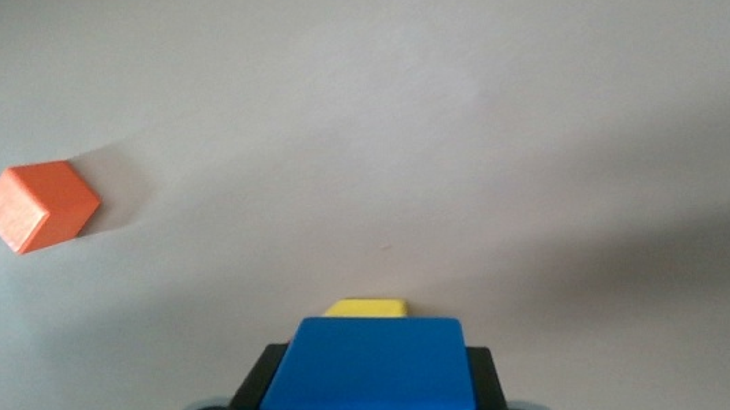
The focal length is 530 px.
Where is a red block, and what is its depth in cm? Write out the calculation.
Pixel: (37, 205)
Edge pixels: (7, 168), (69, 238)
Apparent size = √((69 − 7)² + (238 − 168)²) = 94 px
True size ≈ 7.1 cm
Depth = focal length × true size / apparent size = 530 × 7.1 / 94 = 40.0 cm
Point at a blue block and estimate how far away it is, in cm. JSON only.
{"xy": [368, 406], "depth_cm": 12.7}
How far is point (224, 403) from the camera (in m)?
0.12
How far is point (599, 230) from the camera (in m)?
0.34
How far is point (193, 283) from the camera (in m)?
0.42
